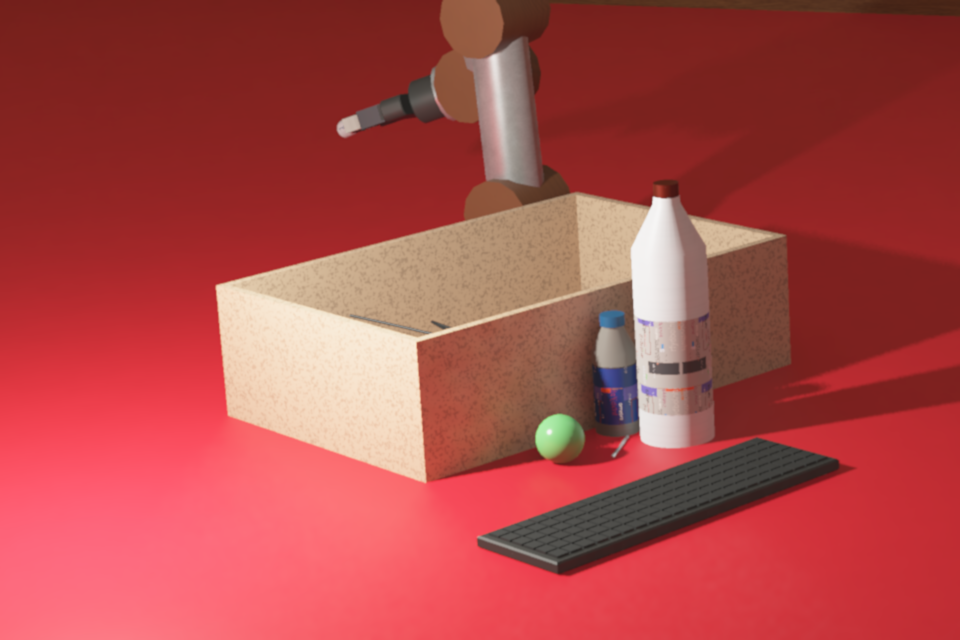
Tell me the actual length of the bottle @ (615, 378).
0.5ft
Measure the width of the ball @ (560, 438) from the image.
0.2ft
What is the distance between the camera and the ball @ (560, 438)?
11.0ft
How far off is the bottle @ (615, 378) from whoever took this picture?
11.3ft
